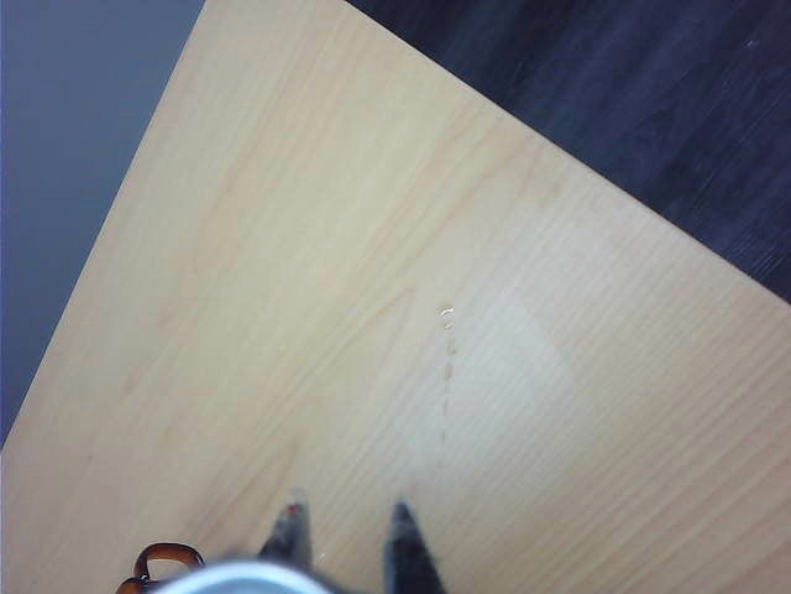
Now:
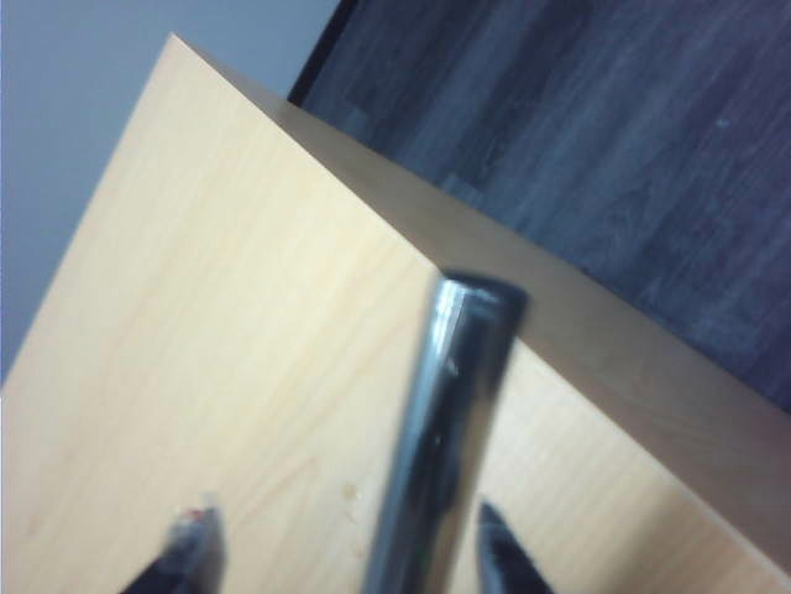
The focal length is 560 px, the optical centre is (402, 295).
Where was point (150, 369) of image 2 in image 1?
[241, 239]
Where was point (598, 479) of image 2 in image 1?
[662, 265]
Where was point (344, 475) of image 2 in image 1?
[439, 296]
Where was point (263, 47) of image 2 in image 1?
out of view
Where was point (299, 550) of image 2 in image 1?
[400, 357]
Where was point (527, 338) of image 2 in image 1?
[602, 173]
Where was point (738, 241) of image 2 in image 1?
[759, 162]
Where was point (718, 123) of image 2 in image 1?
[748, 43]
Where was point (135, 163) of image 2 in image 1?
[206, 60]
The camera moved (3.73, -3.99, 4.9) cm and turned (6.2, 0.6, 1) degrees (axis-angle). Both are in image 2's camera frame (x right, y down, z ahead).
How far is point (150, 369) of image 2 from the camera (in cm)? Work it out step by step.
Same point in image 1: (241, 239)
Lens distortion: small
Without the rotation = (241, 239) rotated by (-6.2, -0.6, -1) degrees = (235, 303)
Disparity in x = 235 − 150 = 85 px
Pixels from centre = 235 − 402 = -167 px
Depth = (focal length × move right − pixels from centre × move ahead) / disparity = (560 × 3.73 − (-167) × 4.9) / 85 = (2088.8 − (-818.3)) / 85 = 2907.1 / 85 = 34.2 cm
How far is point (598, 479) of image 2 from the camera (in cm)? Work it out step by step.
Same point in image 1: (662, 265)
Lens distortion: small
Without the rotation = (662, 265) rotated by (-6.2, -0.6, -1) degrees = (655, 321)
Disparity in y = 321 − 479 = -158 px
Pixels from centre = 321 − 295 = 26 px
Depth = (focal length × move down − pixels from centre × move ahead) / disparity = (560 × (-3.99) − 26 × 4.9) / (-158) = (-2234.4 − 127.4) / (-158) = -2361.8 / (-158) = 14.9 cm
